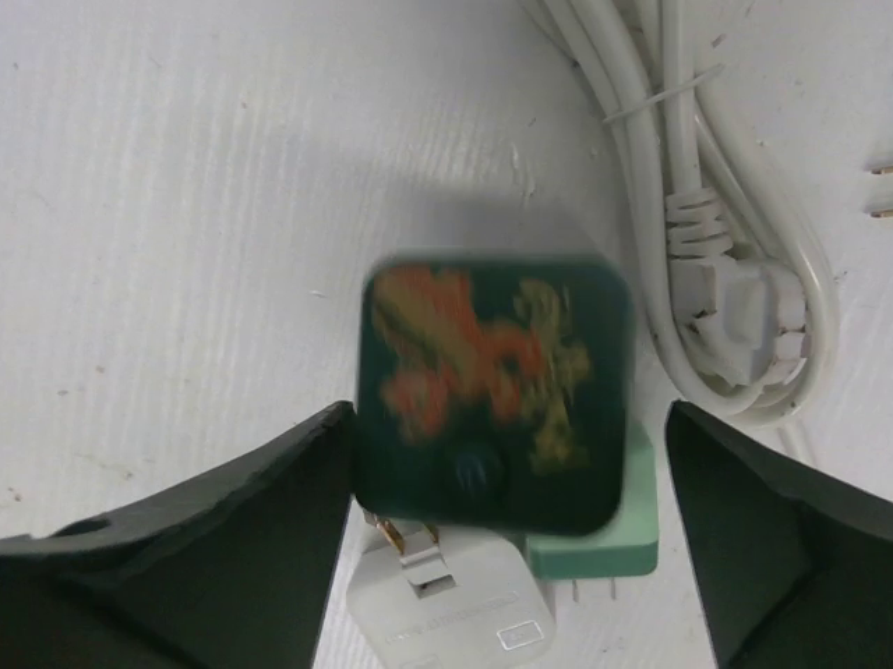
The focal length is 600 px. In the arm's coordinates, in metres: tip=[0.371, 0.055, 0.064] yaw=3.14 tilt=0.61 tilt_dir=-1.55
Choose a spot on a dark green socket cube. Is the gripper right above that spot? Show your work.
Dark green socket cube: pixel (496, 335)
Going straight down, the gripper lands at: (514, 411)
Gap right in the picture ~ -0.003 m
Gap up in the picture ~ 0.026 m
Picture right, in the arm's axes = (cos(yaw), sin(yaw)) = (cos(3.14), sin(3.14)) = (-1.000, 0.002)
Picture up, in the arm's axes = (-sin(yaw), cos(yaw)) = (-0.002, -1.000)
Move = gap right * picture right + gap up * picture up = -0.003 * (-1.000, 0.002) + 0.026 * (-0.002, -1.000) = (0.003, -0.026) m
Target = tip + move = (0.371, 0.055) + (0.003, -0.026) = (0.374, 0.029) m
Length of the move = sqrt(0.003**2 + (-0.026)**2) = 0.026 m
Lined up (within 0.02 m)? 0.026 >= 0.02, so no
